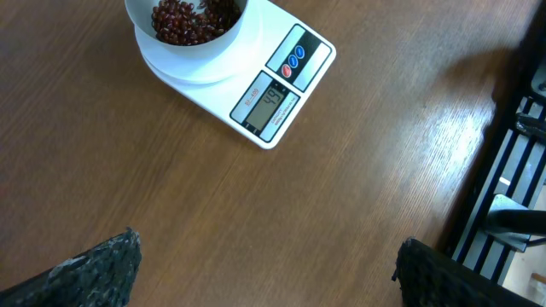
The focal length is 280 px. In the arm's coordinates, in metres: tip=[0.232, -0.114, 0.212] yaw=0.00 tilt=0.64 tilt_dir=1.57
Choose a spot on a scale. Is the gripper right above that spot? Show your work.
Scale: at (251, 81)
Spot straight below the gripper: (272, 218)
Gap right in the picture ≈ -0.026 m
Gap up in the picture ≈ 0.155 m
Picture right, in the arm's axes = (cos(yaw), sin(yaw)) = (cos(0.00), sin(0.00)) = (1.000, 0.000)
Picture up, in the arm's axes = (-sin(yaw), cos(yaw)) = (0.000, 1.000)
Move = gap right · picture right + gap up · picture up = -0.026 · (1.000, 0.000) + 0.155 · (0.000, 1.000) = (-0.026, 0.155) m
Goal = tip + move = (0.232, -0.114) + (-0.026, 0.155) = (0.206, 0.041) m
Length of the move = √((-0.026)² + 0.155²) = 0.157 m
Lined up (within 0.02 m)? 0.157 ≥ 0.02, so no
